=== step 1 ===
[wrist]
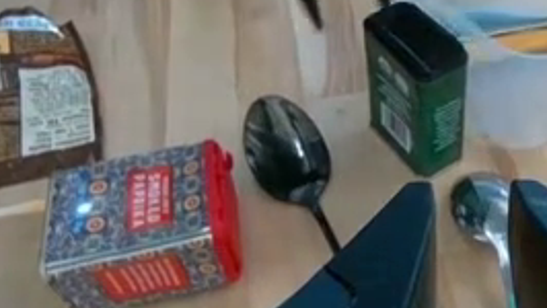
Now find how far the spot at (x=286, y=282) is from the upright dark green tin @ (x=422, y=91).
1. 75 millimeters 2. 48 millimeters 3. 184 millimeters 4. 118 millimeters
4.
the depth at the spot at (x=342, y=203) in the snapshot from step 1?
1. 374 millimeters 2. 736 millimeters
1.
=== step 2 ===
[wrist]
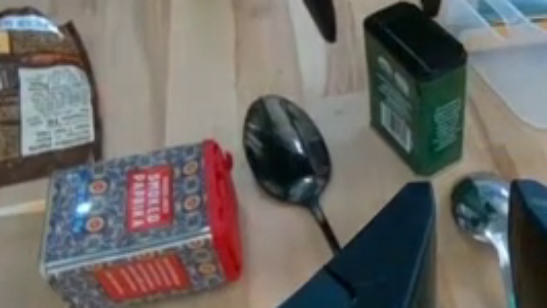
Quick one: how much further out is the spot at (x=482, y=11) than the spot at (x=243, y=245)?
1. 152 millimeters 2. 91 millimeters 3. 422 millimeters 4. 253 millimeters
2.
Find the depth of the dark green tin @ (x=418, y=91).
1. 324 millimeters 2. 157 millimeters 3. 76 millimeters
1.
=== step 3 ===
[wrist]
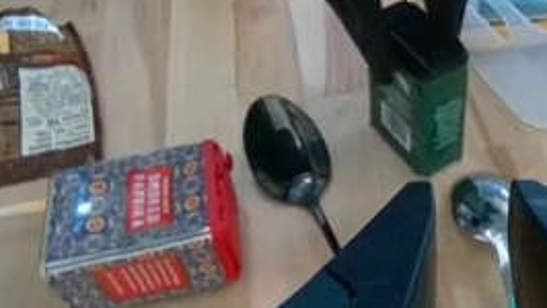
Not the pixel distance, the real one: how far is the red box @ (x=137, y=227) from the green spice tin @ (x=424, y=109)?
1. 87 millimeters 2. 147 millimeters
2.
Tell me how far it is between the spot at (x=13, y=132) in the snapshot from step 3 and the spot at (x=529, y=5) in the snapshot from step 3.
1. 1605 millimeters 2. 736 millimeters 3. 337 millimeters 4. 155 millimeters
3.
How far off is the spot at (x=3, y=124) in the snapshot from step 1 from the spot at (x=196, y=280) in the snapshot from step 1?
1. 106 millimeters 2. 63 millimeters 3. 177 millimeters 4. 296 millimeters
3.
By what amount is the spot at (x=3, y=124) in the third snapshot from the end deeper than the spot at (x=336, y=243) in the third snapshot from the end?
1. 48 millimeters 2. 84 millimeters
2.
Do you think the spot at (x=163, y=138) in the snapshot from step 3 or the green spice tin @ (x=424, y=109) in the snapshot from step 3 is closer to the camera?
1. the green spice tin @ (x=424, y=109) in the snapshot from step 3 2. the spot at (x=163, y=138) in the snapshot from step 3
1.
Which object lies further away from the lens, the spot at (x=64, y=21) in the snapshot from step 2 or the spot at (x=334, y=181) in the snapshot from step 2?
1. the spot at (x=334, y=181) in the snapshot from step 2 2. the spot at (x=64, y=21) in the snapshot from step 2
2.
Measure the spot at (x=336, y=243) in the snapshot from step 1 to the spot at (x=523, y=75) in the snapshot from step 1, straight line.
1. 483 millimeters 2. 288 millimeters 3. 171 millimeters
3.
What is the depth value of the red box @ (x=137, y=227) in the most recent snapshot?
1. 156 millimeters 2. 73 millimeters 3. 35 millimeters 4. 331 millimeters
4.
